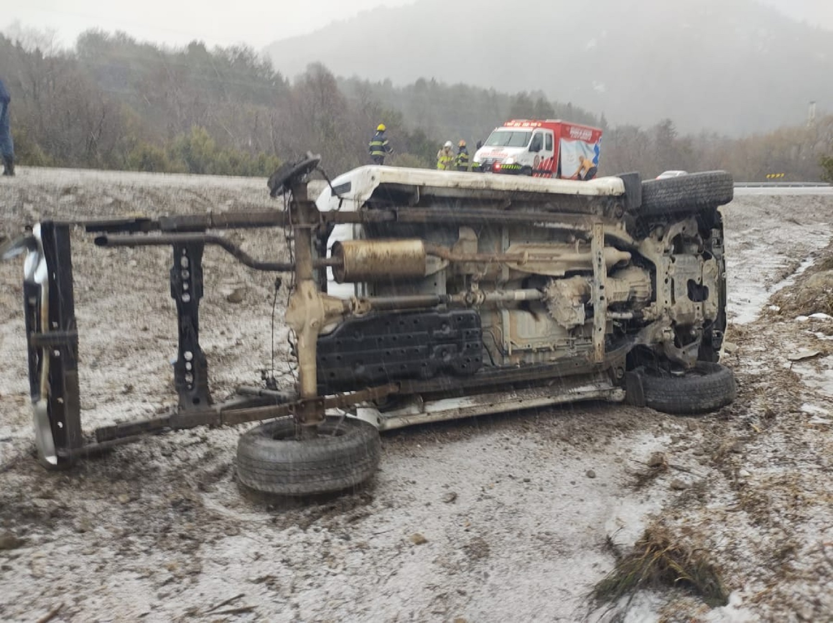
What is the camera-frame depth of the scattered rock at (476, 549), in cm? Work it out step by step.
Edges: (463, 548), (490, 548)
Real size across the view ~ 12.8 cm
Size in the image = 490 - 463 = 27 px
Focal length ~ 680 px
Distance = focal length * real size / size in the image = 680 * 12.8 / 27 = 322.4 cm
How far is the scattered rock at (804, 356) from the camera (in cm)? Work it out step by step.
Edges: (787, 359), (821, 351)
Real size across the view ~ 32.4 cm
Size in the image = sqrt((821 - 787)**2 + (359 - 351)**2) = 35 px
Distance = focal length * real size / size in the image = 680 * 32.4 / 35 = 629.5 cm
